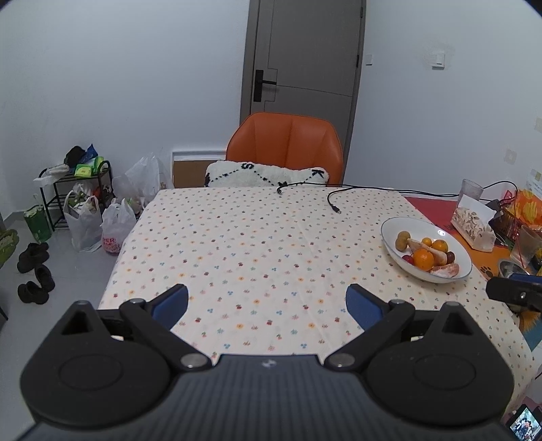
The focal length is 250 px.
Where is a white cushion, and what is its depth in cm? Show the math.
Position in the image: (268, 175)
Edges: (205, 173), (329, 176)
Span in the image = √((329 - 205)² + (176 - 173)²) = 124 px
Real span ≈ 48.0 cm
Distance from the camera = focal length × real span / span in the image = 250 × 48.0 / 124 = 96.8 cm
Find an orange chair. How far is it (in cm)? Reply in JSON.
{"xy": [285, 149], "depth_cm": 103.9}
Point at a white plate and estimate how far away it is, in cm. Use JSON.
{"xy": [400, 226], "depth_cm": 49.0}
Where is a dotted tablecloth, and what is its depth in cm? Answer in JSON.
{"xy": [257, 244], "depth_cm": 44.4}
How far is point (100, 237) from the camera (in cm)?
150.3
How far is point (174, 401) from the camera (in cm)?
4.3
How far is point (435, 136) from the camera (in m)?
1.017
